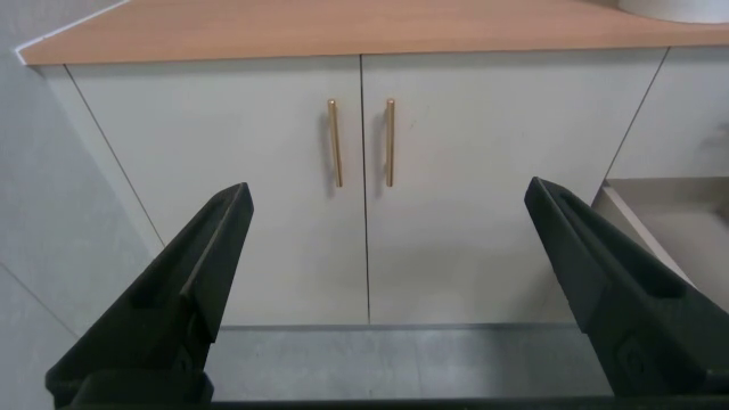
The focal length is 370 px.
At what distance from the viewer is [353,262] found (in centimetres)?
76.2

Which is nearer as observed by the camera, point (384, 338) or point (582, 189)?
point (582, 189)

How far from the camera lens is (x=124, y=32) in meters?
0.527

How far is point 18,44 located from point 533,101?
0.688 m

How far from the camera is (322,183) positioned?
61.9cm

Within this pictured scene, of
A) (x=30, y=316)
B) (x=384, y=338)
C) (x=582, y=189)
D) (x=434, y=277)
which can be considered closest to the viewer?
(x=30, y=316)

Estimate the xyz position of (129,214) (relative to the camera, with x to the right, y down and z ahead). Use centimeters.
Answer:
(-41.6, 0.7, 65.4)

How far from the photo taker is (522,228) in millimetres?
696

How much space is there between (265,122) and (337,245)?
11.22 inches

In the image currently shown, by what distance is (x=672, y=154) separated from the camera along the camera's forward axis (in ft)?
1.949

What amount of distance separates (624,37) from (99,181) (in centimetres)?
78.7

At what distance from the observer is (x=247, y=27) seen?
1.727 feet

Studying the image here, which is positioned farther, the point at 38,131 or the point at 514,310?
the point at 514,310

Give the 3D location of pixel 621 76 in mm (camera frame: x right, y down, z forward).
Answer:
(351, -183, 498)

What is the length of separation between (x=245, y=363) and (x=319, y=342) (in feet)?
0.655

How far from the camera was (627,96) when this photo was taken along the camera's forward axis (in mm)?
518

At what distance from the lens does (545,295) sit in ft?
2.778

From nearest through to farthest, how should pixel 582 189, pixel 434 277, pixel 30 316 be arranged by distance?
1. pixel 30 316
2. pixel 582 189
3. pixel 434 277

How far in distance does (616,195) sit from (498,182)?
213 millimetres

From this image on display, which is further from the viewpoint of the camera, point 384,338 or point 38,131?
point 384,338

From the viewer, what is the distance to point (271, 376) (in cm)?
94.8

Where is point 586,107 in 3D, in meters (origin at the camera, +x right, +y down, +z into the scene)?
(0.320, -0.149, 0.528)

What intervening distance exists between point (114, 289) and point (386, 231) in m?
0.486
